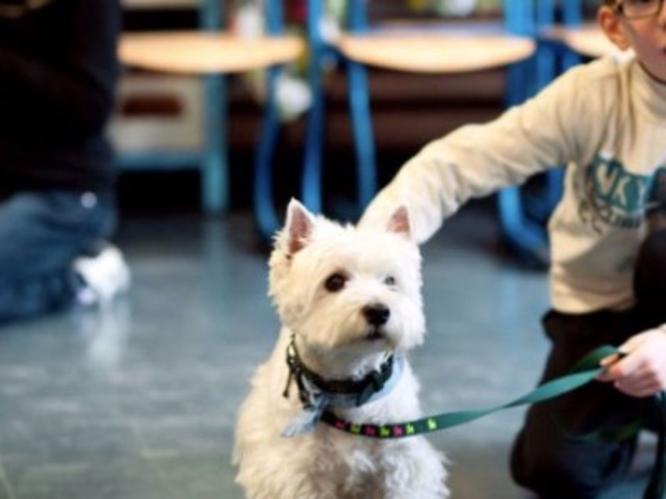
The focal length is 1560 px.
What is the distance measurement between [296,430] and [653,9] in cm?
80

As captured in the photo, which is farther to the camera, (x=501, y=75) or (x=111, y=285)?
(x=501, y=75)

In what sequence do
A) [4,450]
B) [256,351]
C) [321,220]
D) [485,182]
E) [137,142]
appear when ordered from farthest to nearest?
[137,142]
[256,351]
[4,450]
[485,182]
[321,220]

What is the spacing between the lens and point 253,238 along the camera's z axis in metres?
4.79

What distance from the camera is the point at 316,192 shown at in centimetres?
474

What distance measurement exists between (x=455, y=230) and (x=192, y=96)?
3.68 ft

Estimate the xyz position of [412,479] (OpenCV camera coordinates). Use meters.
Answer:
(0.10, 0.30, 2.03)

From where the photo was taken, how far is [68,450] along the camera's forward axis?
280 centimetres

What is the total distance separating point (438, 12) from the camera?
5.97 metres

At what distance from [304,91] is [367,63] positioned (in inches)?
50.2

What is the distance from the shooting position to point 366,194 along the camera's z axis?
4.75 meters

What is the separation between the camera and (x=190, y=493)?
2.54 meters

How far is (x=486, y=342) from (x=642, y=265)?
3.58ft

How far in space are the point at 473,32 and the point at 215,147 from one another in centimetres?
100

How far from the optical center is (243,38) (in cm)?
498

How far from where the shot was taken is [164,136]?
5.41 meters

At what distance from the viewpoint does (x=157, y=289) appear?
415 cm

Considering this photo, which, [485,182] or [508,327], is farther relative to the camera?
[508,327]

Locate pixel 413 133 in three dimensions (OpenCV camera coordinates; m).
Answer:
(0.30, -0.44, 5.82)

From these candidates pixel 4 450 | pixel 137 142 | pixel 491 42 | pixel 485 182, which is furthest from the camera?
pixel 137 142

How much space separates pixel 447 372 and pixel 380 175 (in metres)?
2.45

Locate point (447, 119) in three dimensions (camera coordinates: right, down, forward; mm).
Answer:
(430, -489, 5868)
